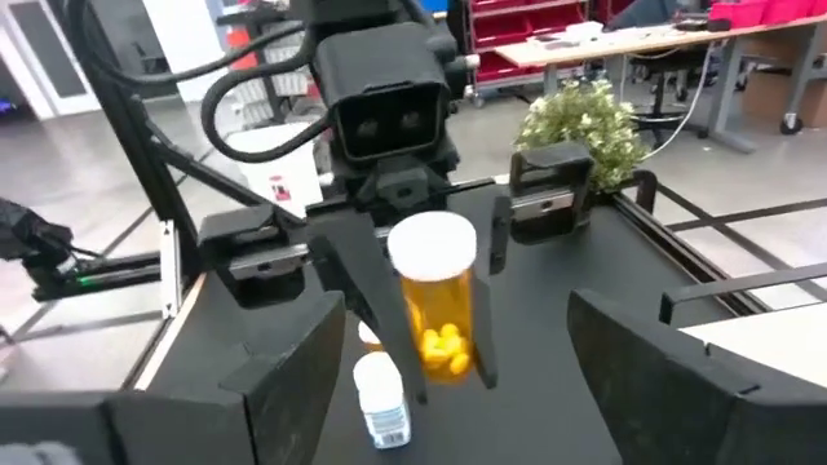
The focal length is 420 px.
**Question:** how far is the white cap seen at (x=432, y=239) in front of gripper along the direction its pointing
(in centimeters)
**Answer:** about 2 cm

